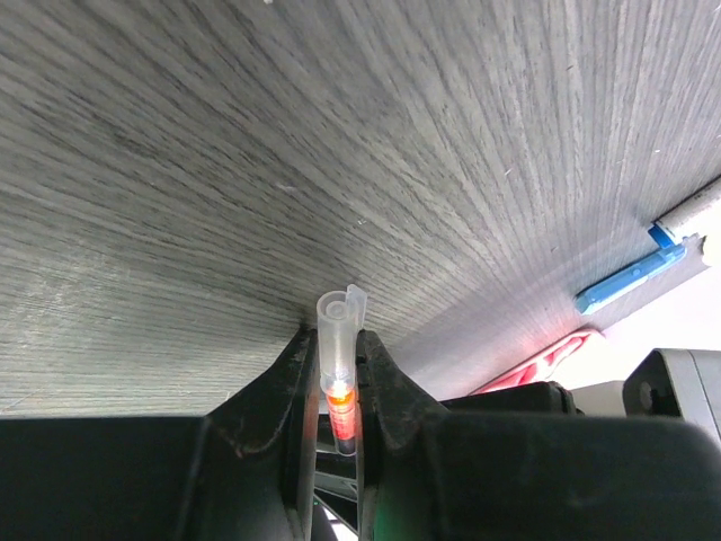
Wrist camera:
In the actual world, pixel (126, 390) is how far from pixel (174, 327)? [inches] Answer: 1.2 inches
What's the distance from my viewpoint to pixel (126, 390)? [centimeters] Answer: 12.2 centimeters
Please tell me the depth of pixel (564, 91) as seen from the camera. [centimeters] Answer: 10.5 centimeters
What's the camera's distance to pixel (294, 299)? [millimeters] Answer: 125 millimeters
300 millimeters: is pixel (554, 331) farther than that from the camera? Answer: yes
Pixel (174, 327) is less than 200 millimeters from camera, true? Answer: yes
